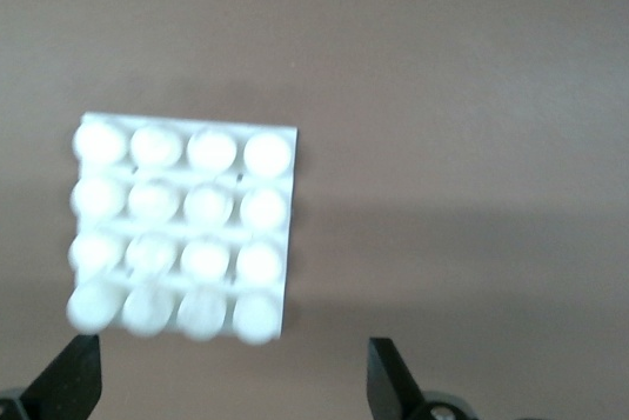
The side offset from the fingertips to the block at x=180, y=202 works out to 4.2 centimeters left.
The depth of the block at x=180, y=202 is 27.6 centimeters.
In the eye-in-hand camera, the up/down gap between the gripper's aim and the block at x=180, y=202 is 3.3 centimeters up.
